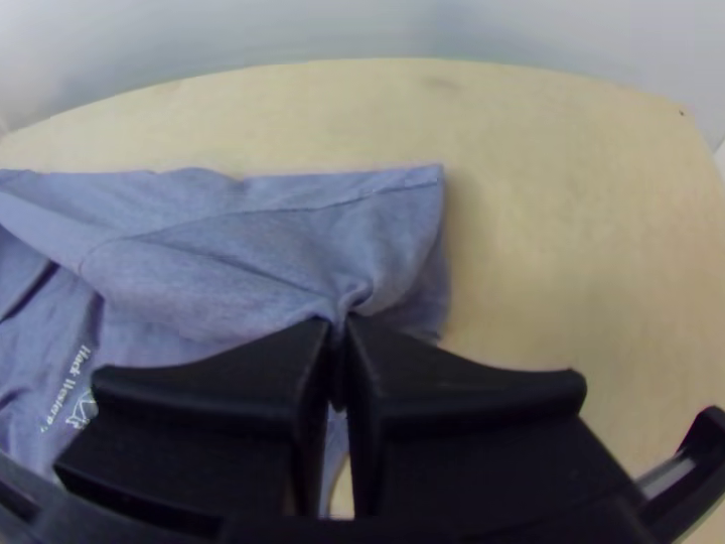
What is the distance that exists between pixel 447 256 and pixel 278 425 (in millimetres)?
174

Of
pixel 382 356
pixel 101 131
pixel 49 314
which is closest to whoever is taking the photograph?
pixel 382 356

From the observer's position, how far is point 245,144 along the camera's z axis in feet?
0.840

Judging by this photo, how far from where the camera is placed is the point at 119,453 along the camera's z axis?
3.1cm

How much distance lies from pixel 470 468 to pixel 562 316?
17.6cm

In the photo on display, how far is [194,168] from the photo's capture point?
0.782 ft

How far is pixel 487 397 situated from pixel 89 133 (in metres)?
0.486

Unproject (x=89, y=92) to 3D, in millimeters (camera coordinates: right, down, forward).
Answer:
(-549, -344, 460)

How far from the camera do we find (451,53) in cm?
37.9

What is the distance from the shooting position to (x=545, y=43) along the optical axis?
12.99 inches

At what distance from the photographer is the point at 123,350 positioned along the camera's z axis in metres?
0.187

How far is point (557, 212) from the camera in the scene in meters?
0.203

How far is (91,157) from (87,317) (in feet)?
0.700

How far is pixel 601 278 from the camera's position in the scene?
0.182 m

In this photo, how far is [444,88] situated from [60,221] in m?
0.347

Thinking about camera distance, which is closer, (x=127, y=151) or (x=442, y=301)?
(x=442, y=301)

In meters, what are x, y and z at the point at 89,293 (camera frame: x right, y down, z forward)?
(-0.208, 0.024, 0.205)

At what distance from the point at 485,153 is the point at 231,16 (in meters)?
0.387

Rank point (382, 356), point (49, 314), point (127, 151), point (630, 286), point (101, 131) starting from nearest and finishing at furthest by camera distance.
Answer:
point (382, 356), point (630, 286), point (49, 314), point (127, 151), point (101, 131)

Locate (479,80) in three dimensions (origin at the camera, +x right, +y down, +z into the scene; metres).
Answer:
(0.107, -0.165, 0.258)

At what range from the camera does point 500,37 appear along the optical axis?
1.118ft

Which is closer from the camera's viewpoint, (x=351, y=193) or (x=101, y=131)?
(x=351, y=193)
